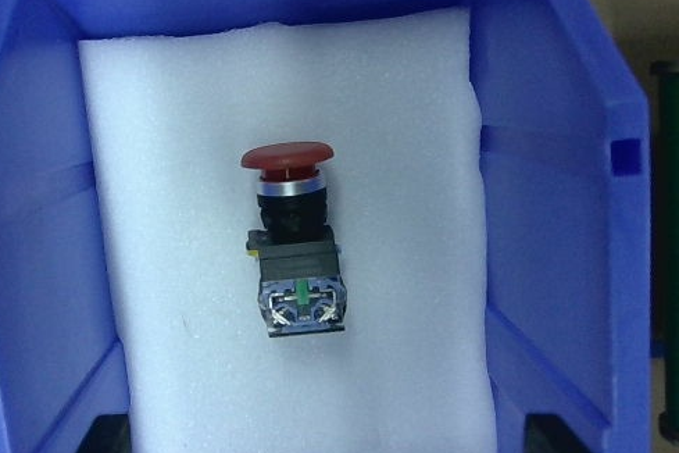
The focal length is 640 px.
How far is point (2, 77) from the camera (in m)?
0.209
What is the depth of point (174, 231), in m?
0.290
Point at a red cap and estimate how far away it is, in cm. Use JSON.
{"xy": [286, 161], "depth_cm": 25.0}
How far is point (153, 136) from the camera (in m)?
0.283
